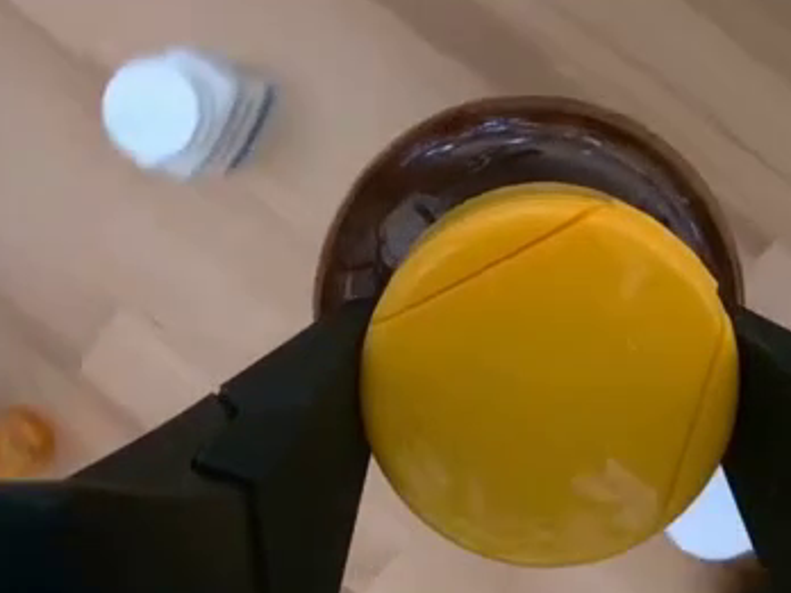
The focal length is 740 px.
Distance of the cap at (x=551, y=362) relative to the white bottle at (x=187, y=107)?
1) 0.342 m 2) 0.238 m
2

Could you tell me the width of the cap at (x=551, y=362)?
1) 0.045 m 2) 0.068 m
1

